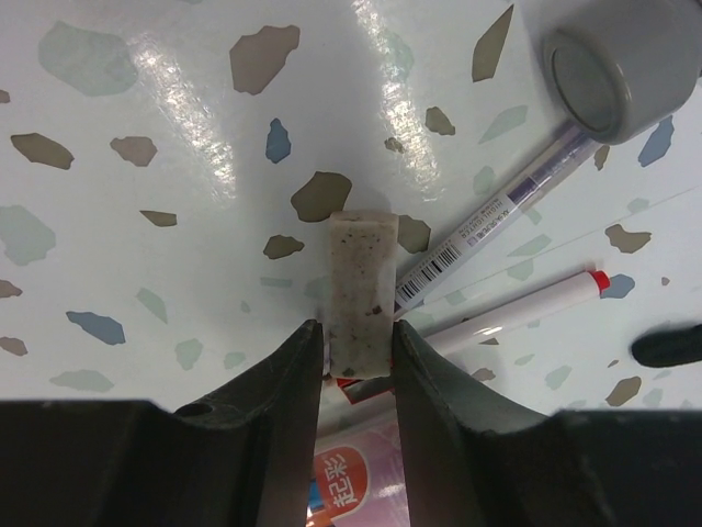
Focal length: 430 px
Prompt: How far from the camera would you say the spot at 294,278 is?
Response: 14.4cm

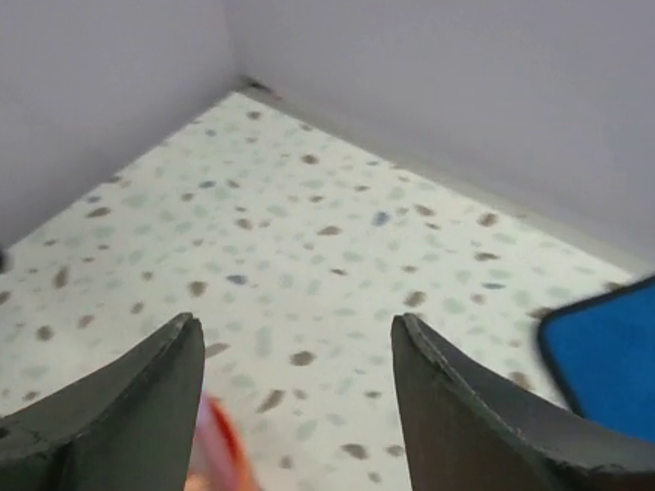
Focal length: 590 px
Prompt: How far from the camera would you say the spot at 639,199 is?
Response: 50.2cm

